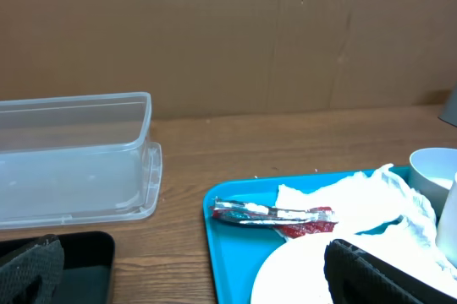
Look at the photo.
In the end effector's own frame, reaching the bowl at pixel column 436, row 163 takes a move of 32.2 cm to the right, 10.0 cm down and 25.1 cm forward.
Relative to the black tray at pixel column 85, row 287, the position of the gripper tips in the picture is higher.
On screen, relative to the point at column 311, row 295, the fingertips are higher.
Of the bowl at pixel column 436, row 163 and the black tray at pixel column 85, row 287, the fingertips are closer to the black tray.
